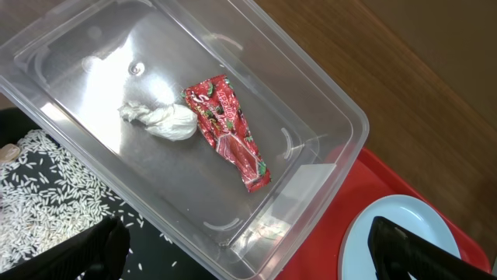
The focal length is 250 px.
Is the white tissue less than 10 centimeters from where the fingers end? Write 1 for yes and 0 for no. 0
